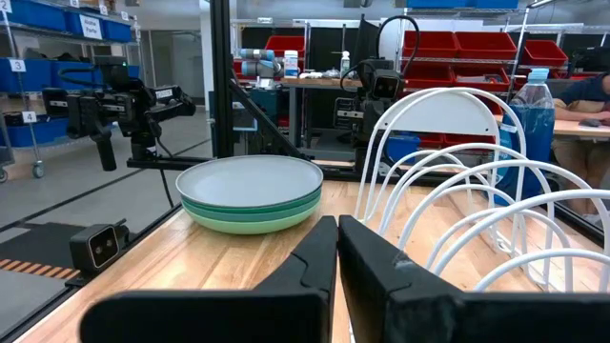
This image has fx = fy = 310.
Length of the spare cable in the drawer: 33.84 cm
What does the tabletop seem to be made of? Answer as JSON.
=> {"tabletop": "wood"}
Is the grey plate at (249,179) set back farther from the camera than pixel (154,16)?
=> No.
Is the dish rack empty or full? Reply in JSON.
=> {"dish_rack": "empty"}
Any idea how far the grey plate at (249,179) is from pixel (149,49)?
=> Around 17 feet.
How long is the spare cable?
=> The spare cable is 33.84 cm long.
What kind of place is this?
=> A robotics lab or workshop
